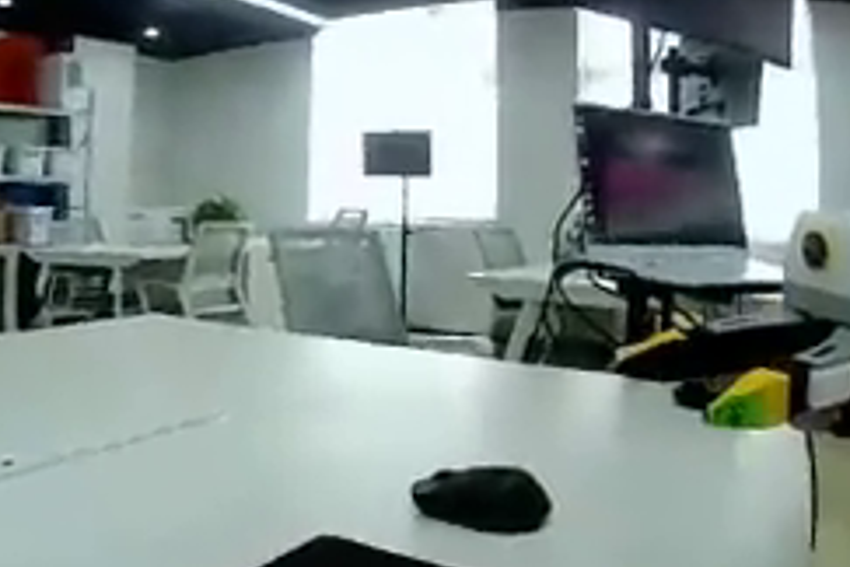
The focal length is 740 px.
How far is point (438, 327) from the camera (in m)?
5.537
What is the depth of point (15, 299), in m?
2.098
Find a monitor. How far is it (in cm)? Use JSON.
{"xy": [659, 183], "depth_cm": 108.6}
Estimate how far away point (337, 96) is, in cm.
593.9
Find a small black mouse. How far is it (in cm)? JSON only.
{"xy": [491, 498], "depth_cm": 48.4}
